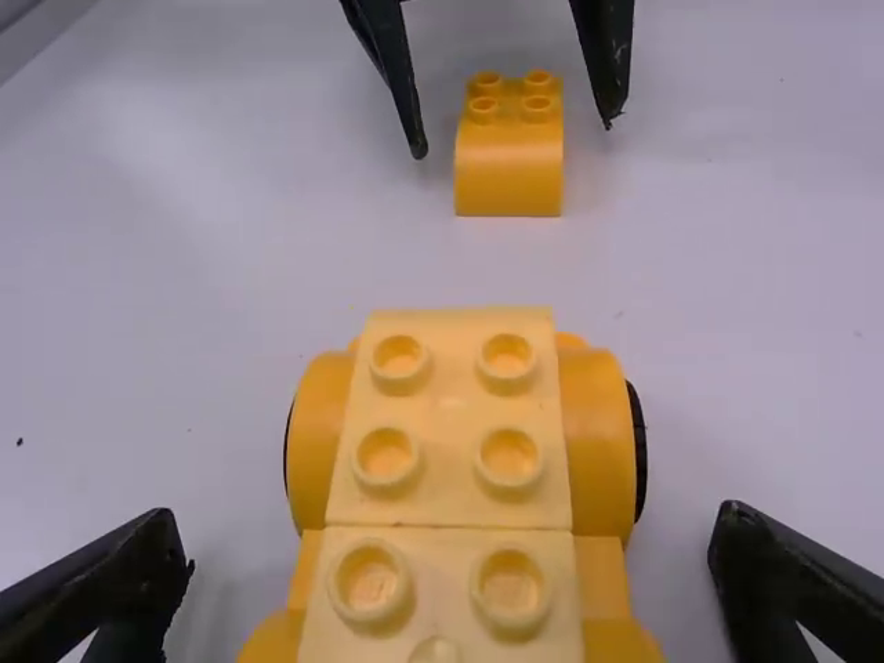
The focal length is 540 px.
- For the next grasp on the yellow block @ (511, 131), shift left or shift right?
- Right
- Along the line the hand is pointing, how far ahead of the fingertips does the yellow block @ (511, 131) lie in centimeters? Round it.
- 10 centimetres
- Using the camera on my hand, how far up or down is the yellow block @ (511, 131) from where I point in centimeters? Round it.
- Up by 6 centimetres
